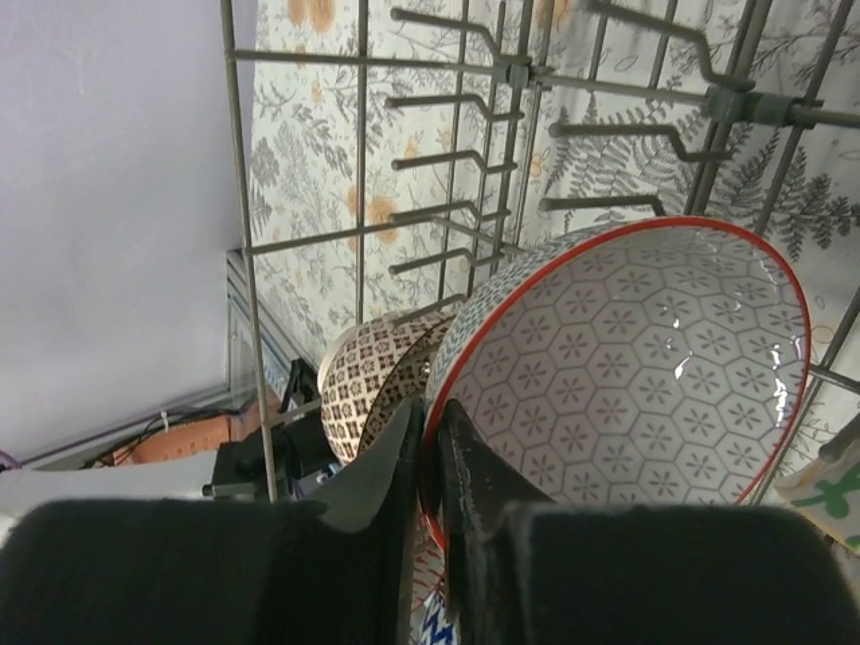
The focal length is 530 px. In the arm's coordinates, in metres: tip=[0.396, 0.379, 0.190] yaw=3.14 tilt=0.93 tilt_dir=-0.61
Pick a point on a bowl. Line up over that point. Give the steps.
Bowl: pixel (628, 362)
Going straight down, the gripper lands at: (479, 372)
Offset right in the image ≈ 0.023 m
Offset up in the image ≈ -0.004 m
Image right, in the arm's axes = (cos(yaw), sin(yaw)) = (cos(3.14), sin(3.14)) = (-1.000, 0.002)
Image up, in the arm's axes = (-sin(yaw), cos(yaw)) = (-0.002, -1.000)
Move = offset right × image right + offset up × image up = 0.023 × (-1.000, 0.002) + (-0.004) × (-0.002, -1.000) = (-0.023, 0.004) m
Target = tip + move = (0.396, 0.379) + (-0.023, 0.004) = (0.373, 0.383) m
Length of the move = √((-0.023)² + 0.004²) = 0.023 m
Lined up before moving (within 0.02 m)? 0.023 ≥ 0.02, so no
